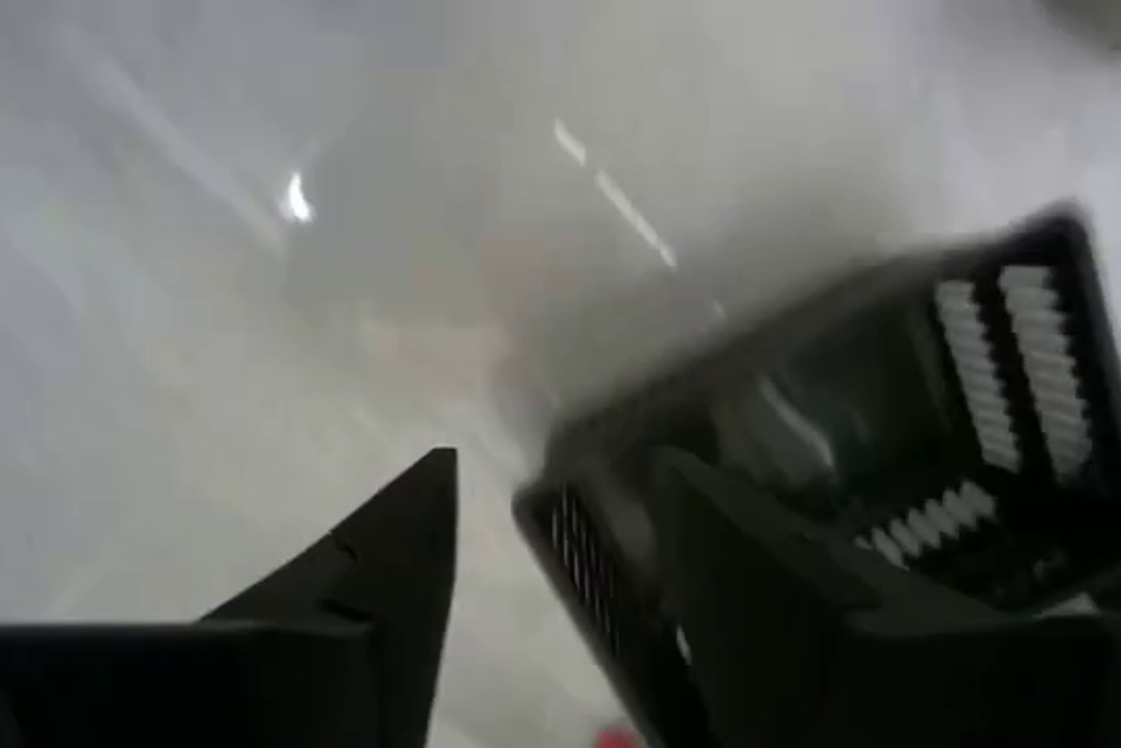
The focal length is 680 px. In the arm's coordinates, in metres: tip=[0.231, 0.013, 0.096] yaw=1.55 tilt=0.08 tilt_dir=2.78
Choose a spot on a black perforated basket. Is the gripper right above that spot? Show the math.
Black perforated basket: at (885, 435)
Spot straight below the gripper: (531, 339)
Error right in the image ~ 0.121 m
Error up in the image ~ -0.033 m
Image right, in the arm's axes = (cos(yaw), sin(yaw)) = (cos(1.55), sin(1.55)) = (0.021, 1.000)
Image up, in the arm's axes = (-sin(yaw), cos(yaw)) = (-1.000, 0.021)
Move = error right * image right + error up * image up = 0.121 * (0.021, 1.000) + (-0.033) * (-1.000, 0.021) = (0.036, 0.120) m
New position = tip + move = (0.231, 0.013) + (0.036, 0.120) = (0.267, 0.133) m
Distance to move = sqrt(0.036**2 + 0.120**2) = 0.125 m
Lined up (within 0.02 m)? 0.125 >= 0.02, so no
